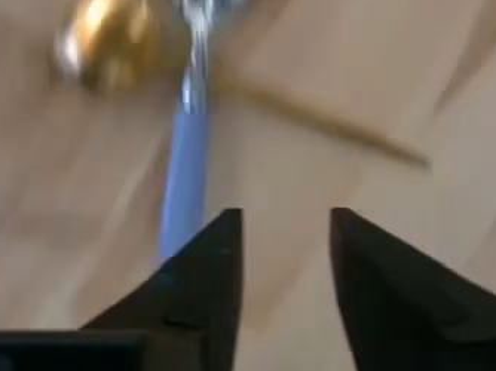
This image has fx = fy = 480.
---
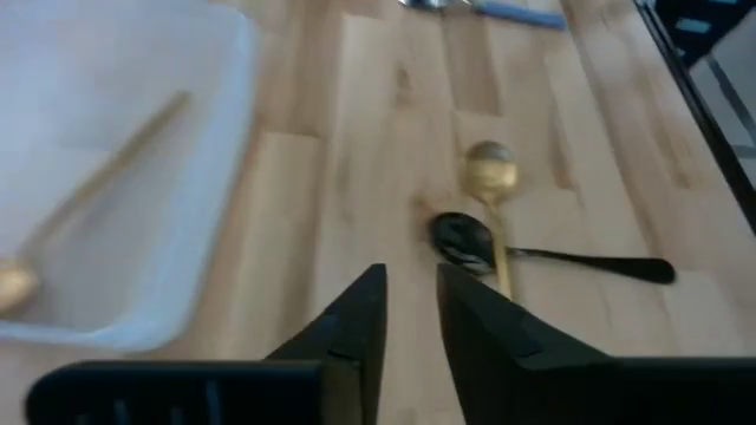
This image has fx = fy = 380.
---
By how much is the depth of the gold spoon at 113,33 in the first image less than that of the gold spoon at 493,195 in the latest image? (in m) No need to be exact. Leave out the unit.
0.09
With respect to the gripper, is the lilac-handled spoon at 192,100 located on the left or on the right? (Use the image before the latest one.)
left
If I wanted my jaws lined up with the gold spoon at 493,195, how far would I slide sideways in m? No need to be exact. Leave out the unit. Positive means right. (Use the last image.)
+0.07
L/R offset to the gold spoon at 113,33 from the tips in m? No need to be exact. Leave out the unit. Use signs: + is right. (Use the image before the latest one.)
-0.06
